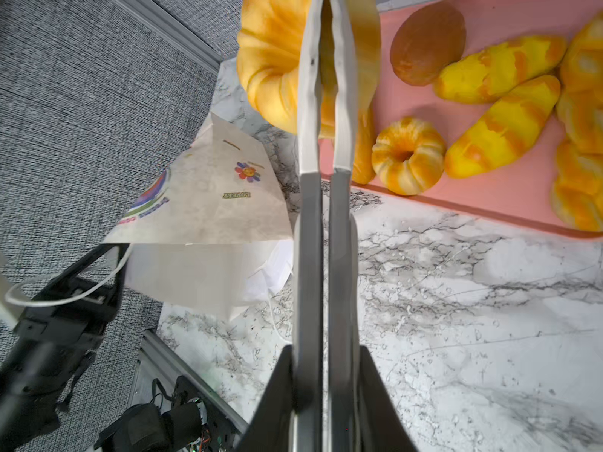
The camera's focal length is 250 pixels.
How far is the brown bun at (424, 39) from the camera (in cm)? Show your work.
True size ≈ 8.2 cm
Endpoints: (406, 18), (447, 65)
Size in pixels = √((447 − 406)² + (65 − 18)²) = 62 px
Depth = focal length × true size ÷ size in pixels = 250 × 8.2 ÷ 62 = 33.1 cm
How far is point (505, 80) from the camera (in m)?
0.27
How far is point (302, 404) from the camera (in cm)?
6.3
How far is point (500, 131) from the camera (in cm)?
26.3
